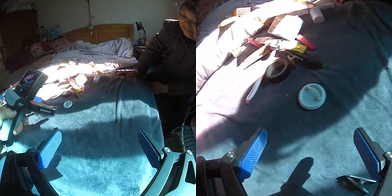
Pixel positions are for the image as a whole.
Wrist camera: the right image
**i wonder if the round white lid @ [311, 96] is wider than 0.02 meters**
Yes.

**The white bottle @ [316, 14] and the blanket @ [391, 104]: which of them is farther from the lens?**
white bottle

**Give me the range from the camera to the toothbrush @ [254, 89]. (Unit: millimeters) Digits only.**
231

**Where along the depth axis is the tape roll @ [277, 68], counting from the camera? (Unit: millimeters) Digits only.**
247

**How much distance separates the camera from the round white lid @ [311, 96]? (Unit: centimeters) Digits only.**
19.4

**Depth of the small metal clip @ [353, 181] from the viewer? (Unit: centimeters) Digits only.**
12.9

